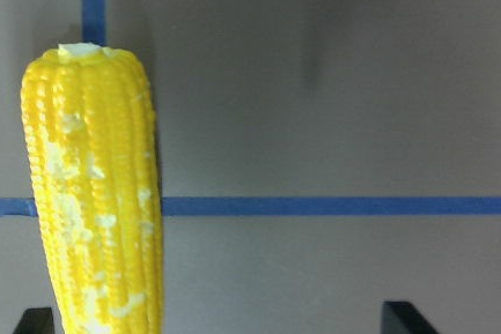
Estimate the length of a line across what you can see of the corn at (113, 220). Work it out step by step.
Actual size ≈ 5.2 cm
Edges: (39, 226), (161, 217)
Size in pixels = √((161 - 39)² + (226 - 217)²) = 122 px
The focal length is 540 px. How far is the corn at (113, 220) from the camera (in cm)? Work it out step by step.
Depth = focal length · actual size / size in pixels = 540 · 5.2 / 122 = 23.0 cm
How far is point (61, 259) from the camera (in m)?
0.230
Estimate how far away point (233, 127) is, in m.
0.267
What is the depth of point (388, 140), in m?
0.273
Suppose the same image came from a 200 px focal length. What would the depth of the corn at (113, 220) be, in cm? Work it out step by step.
Depth = focal length · actual size / size in pixels = 200 · 5.2 / 122 = 8.5 cm
